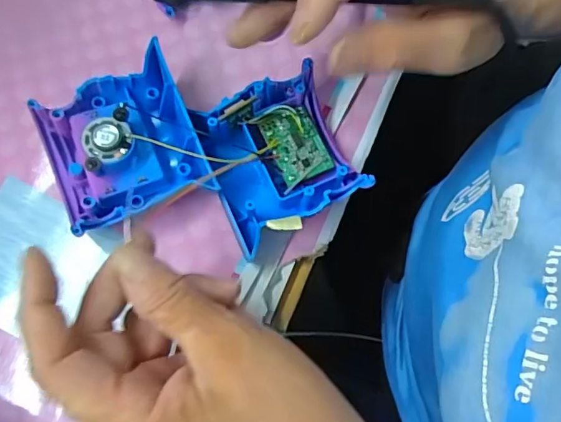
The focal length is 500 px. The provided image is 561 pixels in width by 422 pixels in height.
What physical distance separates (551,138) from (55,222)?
0.281m

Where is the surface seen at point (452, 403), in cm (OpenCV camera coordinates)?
(8.3, 9.2, 23.8)

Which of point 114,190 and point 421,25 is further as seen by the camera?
point 114,190

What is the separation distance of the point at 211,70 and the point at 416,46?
5.70 inches

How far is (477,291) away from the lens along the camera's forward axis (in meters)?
0.256

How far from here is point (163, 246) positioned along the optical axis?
29.2 cm

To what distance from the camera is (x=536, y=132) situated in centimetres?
27.5

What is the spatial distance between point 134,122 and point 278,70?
0.100 metres

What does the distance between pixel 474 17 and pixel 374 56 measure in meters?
0.051

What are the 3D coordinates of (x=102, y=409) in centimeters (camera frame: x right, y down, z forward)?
(-6.3, 7.0, 17.6)

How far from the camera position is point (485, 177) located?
1.053 feet

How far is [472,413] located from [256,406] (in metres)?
0.105

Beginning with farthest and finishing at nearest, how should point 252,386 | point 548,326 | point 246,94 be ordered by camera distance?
point 246,94 → point 548,326 → point 252,386

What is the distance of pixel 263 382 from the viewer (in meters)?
0.185

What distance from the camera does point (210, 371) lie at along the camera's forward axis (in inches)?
7.40

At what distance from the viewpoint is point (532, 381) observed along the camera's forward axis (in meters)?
0.201

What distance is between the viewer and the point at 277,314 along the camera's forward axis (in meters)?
0.291

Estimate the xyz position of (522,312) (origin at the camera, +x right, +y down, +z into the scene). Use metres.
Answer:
(0.106, 0.045, 0.219)

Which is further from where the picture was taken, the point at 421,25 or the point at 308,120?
the point at 308,120

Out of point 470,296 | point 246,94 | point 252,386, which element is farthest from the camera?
point 246,94

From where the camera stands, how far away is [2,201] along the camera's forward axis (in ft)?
0.975

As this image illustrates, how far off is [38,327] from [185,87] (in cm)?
18.9
